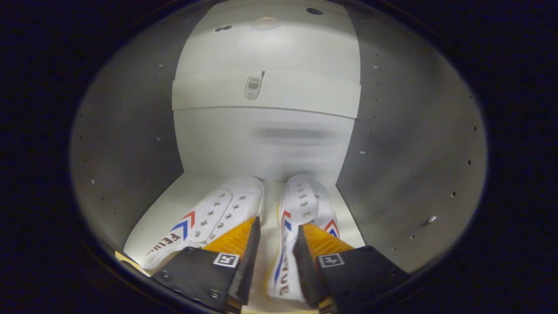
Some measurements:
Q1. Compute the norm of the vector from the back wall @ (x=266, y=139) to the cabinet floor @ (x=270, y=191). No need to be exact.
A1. The real-world distance between the back wall @ (x=266, y=139) and the cabinet floor @ (x=270, y=191) is approximately 0.10 m.

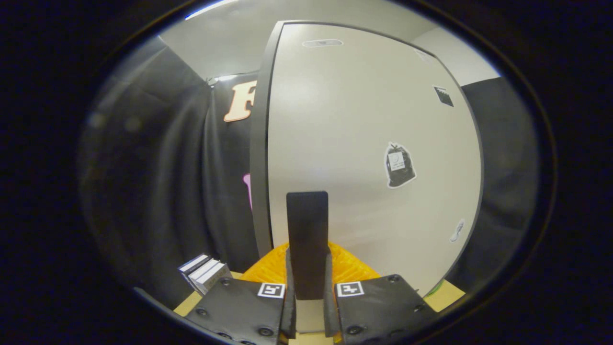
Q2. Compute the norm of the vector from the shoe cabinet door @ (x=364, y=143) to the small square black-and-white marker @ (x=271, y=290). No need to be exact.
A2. The real-world distance between the shoe cabinet door @ (x=364, y=143) and the small square black-and-white marker @ (x=271, y=290) is approximately 0.14 m.

